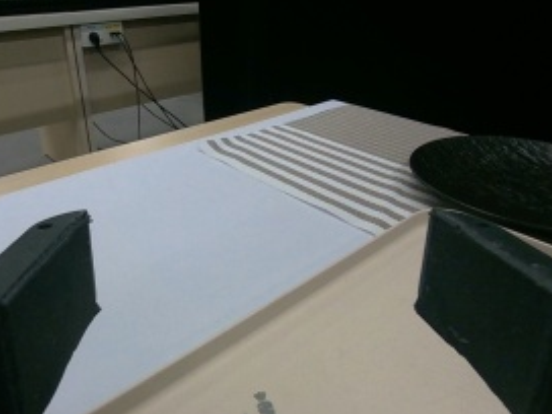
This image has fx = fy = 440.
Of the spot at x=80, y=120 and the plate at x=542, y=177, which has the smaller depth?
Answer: The plate at x=542, y=177 is the nearer one.
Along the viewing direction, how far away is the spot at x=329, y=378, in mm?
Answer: Around 248 mm.
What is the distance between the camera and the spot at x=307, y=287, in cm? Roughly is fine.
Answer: Estimated at 31 cm.
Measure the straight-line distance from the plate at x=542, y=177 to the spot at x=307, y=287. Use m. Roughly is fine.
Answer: My estimate is 0.31 m.
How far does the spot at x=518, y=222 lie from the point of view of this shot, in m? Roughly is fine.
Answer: It's 0.39 m away.
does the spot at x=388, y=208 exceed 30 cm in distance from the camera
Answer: Yes.
